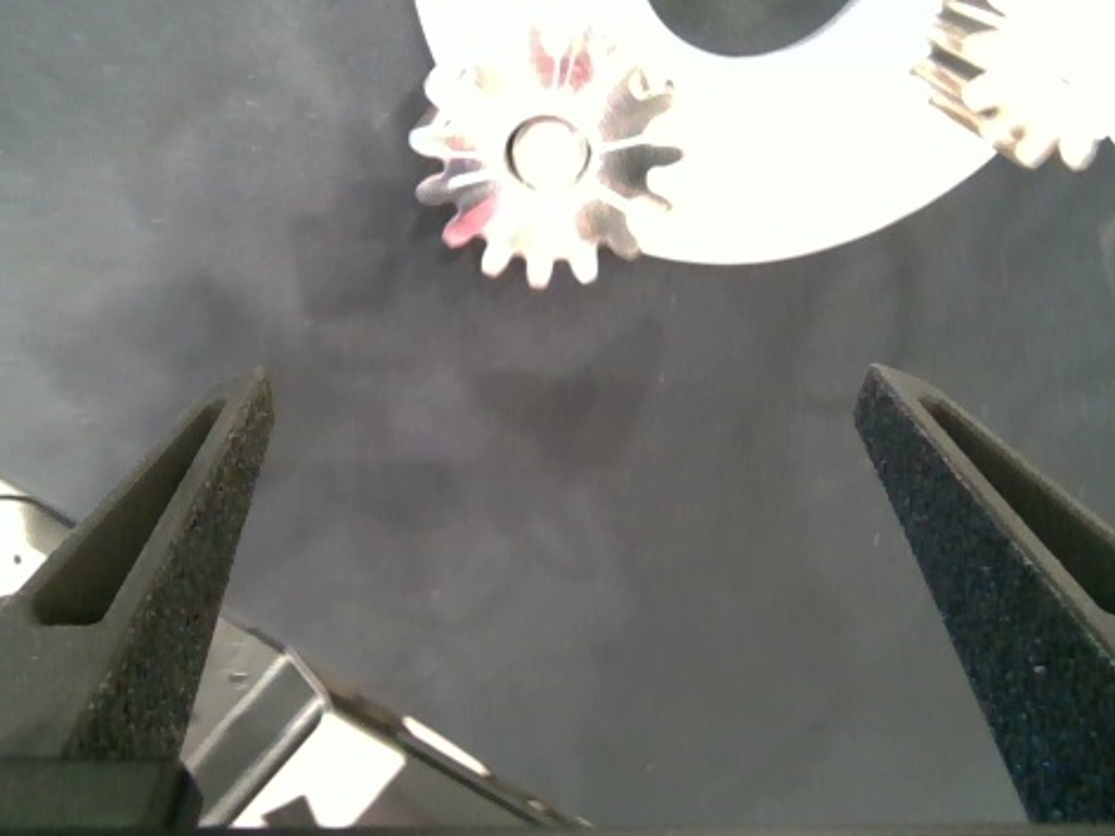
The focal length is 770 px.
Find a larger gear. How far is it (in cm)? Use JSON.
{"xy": [542, 154], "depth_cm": 16.5}
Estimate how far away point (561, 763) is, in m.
0.318
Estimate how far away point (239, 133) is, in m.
0.180
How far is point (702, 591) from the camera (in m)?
0.254
